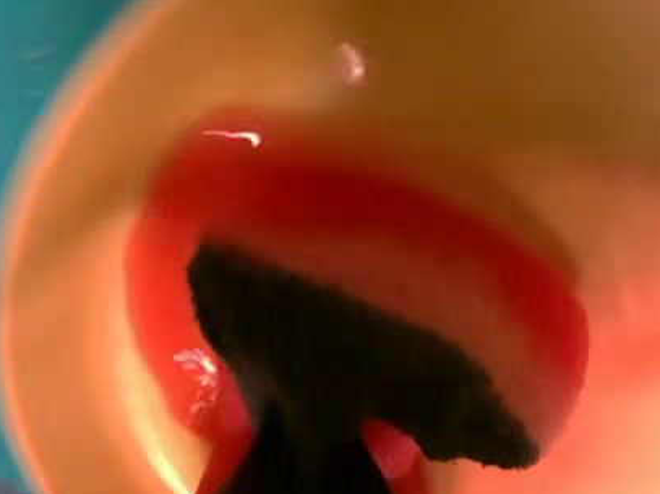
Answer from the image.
[request] 5.8 centimeters: is point <77, 263> farther than that from the camera? True or false?
[reply] true
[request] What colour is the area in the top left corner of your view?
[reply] Turquoise
[request] Can you estimate how far point <532, 245> is from the spot @ <435, 310>?
[reply] 1.8 centimeters
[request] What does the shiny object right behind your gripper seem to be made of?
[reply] Smooth, glossy plastic, by the look of it
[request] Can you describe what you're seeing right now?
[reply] My dark gripper is in front of a glossy red rounded object, with a curved yellow-orange surface like the inside of a round container around it and a patch of turquoise at the upper left.
[request] Work out whether point <120, 441> or point <325, 396> is the more distant one.
[reply] point <120, 441>
[request] Point <15, 34> closer than 6.2 centimeters to the lens? True or false?
[reply] false
